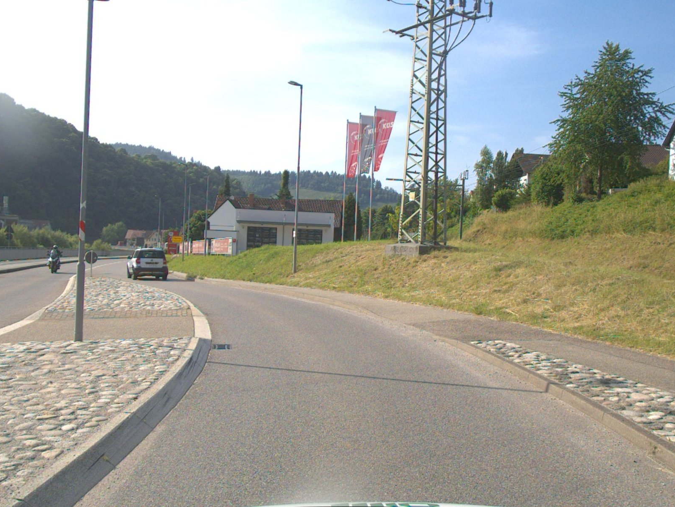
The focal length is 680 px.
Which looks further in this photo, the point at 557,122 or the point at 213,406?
the point at 557,122

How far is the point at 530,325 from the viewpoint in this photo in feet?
42.0

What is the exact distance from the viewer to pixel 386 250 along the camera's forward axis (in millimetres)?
25783

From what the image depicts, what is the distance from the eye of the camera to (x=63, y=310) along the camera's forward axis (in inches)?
614

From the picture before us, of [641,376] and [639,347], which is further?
[639,347]

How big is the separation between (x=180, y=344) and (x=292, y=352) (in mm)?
1568

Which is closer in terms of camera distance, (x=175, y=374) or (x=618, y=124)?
(x=175, y=374)

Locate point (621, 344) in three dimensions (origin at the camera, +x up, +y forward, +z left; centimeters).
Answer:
(-133, 1041, -437)

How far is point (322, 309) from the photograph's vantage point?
17.3m

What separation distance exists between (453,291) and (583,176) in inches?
2407

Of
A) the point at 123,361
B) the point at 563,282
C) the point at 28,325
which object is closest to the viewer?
the point at 123,361

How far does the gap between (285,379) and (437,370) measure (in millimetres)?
1992

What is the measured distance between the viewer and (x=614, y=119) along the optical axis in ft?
199

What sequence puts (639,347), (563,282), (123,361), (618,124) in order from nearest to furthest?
(123,361) → (639,347) → (563,282) → (618,124)

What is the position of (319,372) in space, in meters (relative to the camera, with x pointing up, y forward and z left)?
(-1.38, 8.26, 0.21)

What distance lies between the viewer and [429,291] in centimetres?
1917

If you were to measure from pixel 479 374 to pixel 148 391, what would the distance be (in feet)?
13.1

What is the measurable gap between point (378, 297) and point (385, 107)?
19.0 meters

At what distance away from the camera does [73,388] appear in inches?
252

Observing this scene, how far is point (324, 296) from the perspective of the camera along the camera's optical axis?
20.9 meters

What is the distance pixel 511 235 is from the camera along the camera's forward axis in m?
73.2

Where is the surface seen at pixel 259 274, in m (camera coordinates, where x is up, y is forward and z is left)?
(-0.96, 32.47, 3.70)

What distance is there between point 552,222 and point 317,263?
3634 centimetres
